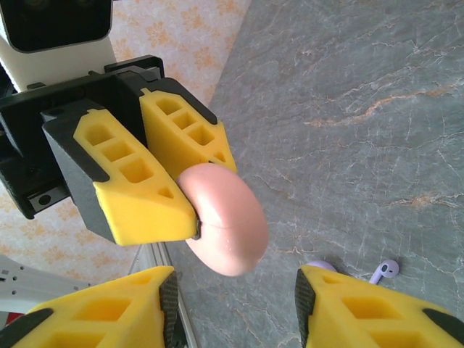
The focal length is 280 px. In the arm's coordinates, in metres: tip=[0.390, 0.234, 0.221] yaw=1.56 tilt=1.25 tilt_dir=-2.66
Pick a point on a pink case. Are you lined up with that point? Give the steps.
Pink case: pixel (225, 222)
Going straight down, the gripper lands: right of the picture
Gap right in the picture ≈ 0.000 m
Gap up in the picture ≈ 0.019 m
Picture right, in the arm's axes = (cos(yaw), sin(yaw)) = (cos(1.56), sin(1.56)) = (0.011, 1.000)
Picture up, in the arm's axes = (-sin(yaw), cos(yaw)) = (-1.000, 0.011)
Move = gap right × picture right + gap up × picture up = 0.000 × (0.011, 1.000) + 0.019 × (-1.000, 0.011) = (-0.019, 0.000) m
Goal = tip + move = (0.390, 0.234) + (-0.019, 0.000) = (0.371, 0.234) m
Distance to move = √((-0.019)² + 0.000²) = 0.019 m
Lined up (within 0.02 m)? 0.019 < 0.02, so yes
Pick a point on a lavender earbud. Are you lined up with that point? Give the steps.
Lavender earbud: pixel (385, 269)
Going straight down, the gripper lands: right of the picture
Gap right in the picture ≈ -0.049 m
Gap up in the picture ≈ 0.032 m
Picture right, in the arm's axes = (cos(yaw), sin(yaw)) = (cos(1.56), sin(1.56)) = (0.011, 1.000)
Picture up, in the arm's axes = (-sin(yaw), cos(yaw)) = (-1.000, 0.011)
Move = gap right × picture right + gap up × picture up = -0.049 × (0.011, 1.000) + 0.032 × (-1.000, 0.011) = (-0.033, -0.049) m
Goal = tip + move = (0.390, 0.234) + (-0.033, -0.049) = (0.357, 0.185) m
Distance to move = √((-0.033)² + (-0.049)²) = 0.059 m
Lined up (within 0.02 m)? 0.059 ≥ 0.02, so no
